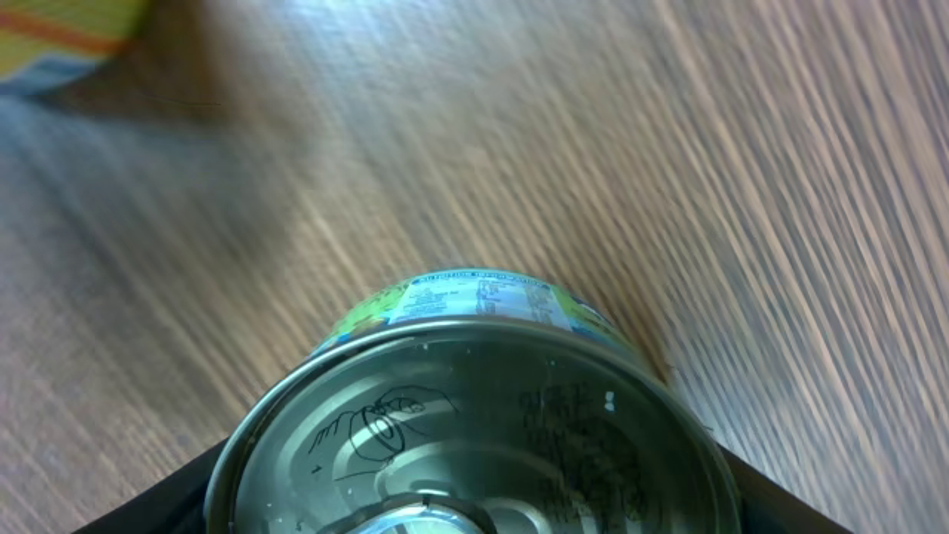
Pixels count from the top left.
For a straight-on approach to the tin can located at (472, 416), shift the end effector 0.1 centimetres to the right and 2.5 centimetres up.
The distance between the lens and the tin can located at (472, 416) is 6.6 centimetres.
